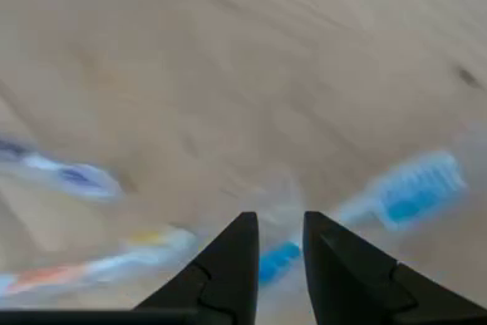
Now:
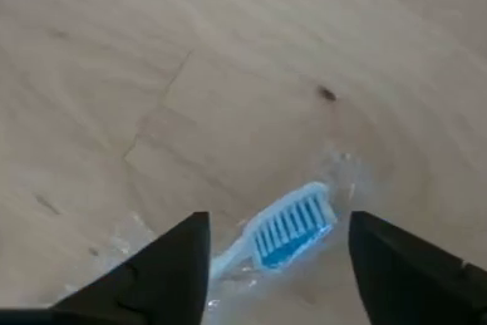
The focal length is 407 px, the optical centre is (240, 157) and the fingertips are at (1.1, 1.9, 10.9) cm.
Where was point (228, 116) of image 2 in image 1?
[368, 85]
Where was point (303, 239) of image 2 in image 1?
[429, 197]
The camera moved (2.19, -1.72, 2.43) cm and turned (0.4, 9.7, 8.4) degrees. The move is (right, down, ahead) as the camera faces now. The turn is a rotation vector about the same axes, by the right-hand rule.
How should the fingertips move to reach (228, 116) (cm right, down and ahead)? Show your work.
In image 1: (368, 85)
Lens distortion: small
With the camera's turn undone = (368, 85) rotated by (-0.4, -9.7, -8.4) degrees = (284, 78)
Shift in x = 284 - 228 = 56 px
Pixels from centre = 284 - 240 = 44 px
Depth = (focal length * move right - pixels from centre * move ahead) / shift = (407 * 2.19 - 44 * 2.43) / 56 = (891.33 - 106.92) / 56 = 784.41 / 56 = 14.0 cm
Right of the camera = (x - centre x) * depth / focal length = (228 - 240) * 14.0 / 407 = -0.4 cm
Down from the camera = (y - centre y) * depth / focal length = (116 - 157) * 14.0 / 407 = -1.4 cm
From the fingertips = (right, down, depth) - fingertips = (-0.4, -1.4, 14.0) - (1.1, 1.9, 10.9) = (-1.5, -3.3, 3.1) cm
Between the fingers? no
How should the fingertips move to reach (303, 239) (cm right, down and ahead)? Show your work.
In image 1: (429, 197)
Lens distortion: small
With the camera's turn undone = (429, 197) rotated by (-0.4, -9.7, -8.4) degrees = (355, 176)
Shift in y = 176 - 239 = -63 px
Pixels from centre = 176 - 157 = 19 px
Depth = (focal length * move down - pixels from centre * move ahead) / shift = (407 * (-1.72) - 19 * 2.43) / (-63) = (-700.04 - 46.17) / (-63) = -746.21 / (-63) = 11.8 cm
Right of the camera = (x - centre x) * depth / focal length = (303 - 240) * 11.8 / 407 = 1.8 cm
Down from the camera = (y - centre y) * depth / focal length = (239 - 157) * 11.8 / 407 = 2.4 cm
From the fingertips = (right, down, depth) - fingertips = (1.8, 2.4, 11.8) - (1.1, 1.9, 10.9) = (0.7, 0.5, 0.9) cm
Between the fingers? maybe
